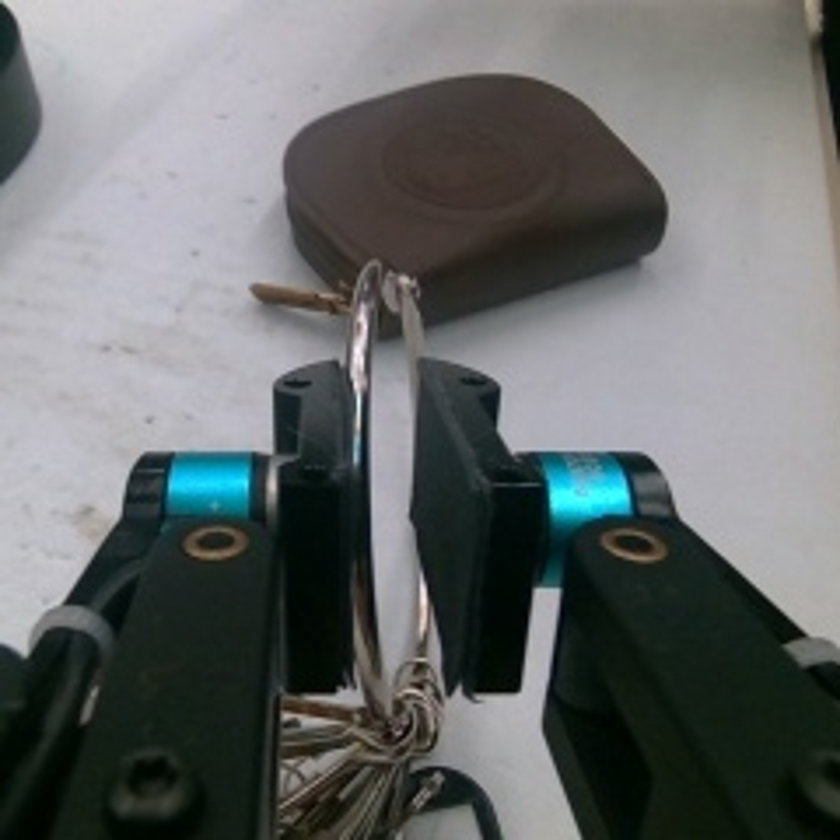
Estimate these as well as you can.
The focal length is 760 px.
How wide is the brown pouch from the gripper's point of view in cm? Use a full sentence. Edge to edge, the brown pouch spans 10.6 cm.
